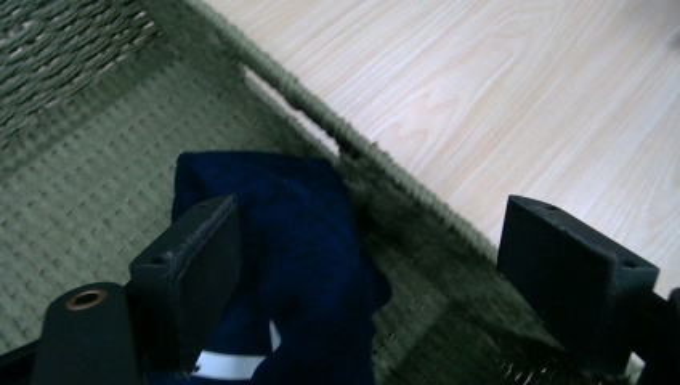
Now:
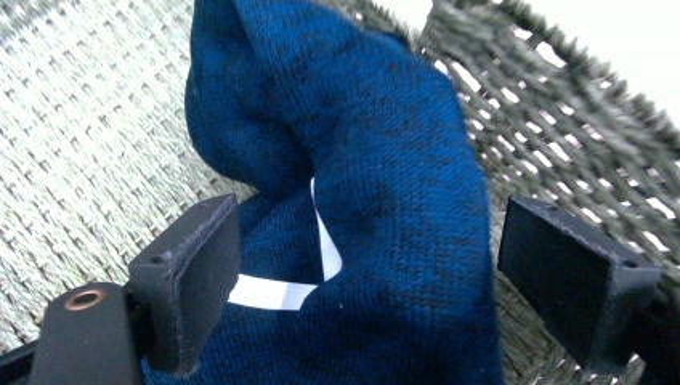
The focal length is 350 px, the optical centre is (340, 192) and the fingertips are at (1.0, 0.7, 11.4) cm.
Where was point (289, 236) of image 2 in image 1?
[246, 321]
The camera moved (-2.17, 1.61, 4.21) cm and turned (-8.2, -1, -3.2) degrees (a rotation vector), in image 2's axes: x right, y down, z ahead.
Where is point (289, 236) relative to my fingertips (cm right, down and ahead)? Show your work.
Match in image 1: (246, 321)
Lens distortion: small
With the camera's turn undone = (246, 321) rotated by (8.2, 1, 3.2) degrees = (251, 261)
Shift in x = 251 - 289 = -38 px
Pixels from centre = 251 - 340 = -89 px
Depth = (focal length * move right - pixels from centre * move ahead) / shift = (350 * (-2.17) - (-89) * 4.21) / (-38) = (-759.5 - (-374.69)) / (-38) = -384.81 / (-38) = 10.1 cm
Right of the camera = (x - centre x) * depth / focal length = (289 - 340) * 10.1 / 350 = -1.5 cm
Down from the camera = (y - centre y) * depth / focal length = (236 - 192) * 10.1 / 350 = 1.3 cm
From the fingertips = (right, down, depth) - fingertips = (-1.5, 1.3, 10.1) - (1.0, 0.7, 11.4) = (-2.5, 0.6, -1.3) cm
If I closed now, would that point be between the fingertips? maybe
